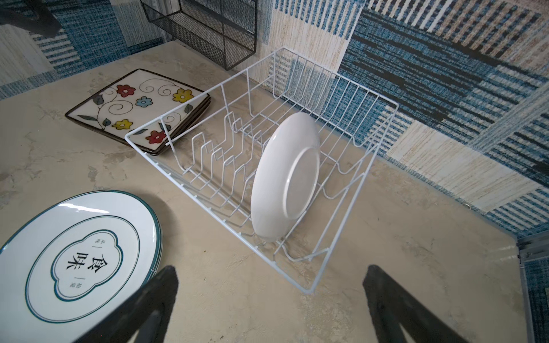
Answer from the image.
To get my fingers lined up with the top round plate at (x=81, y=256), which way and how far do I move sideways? left: 11.5 inches
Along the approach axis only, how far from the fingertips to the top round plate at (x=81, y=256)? about 5.6 inches
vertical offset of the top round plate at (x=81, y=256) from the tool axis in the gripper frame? down: 6.1 inches
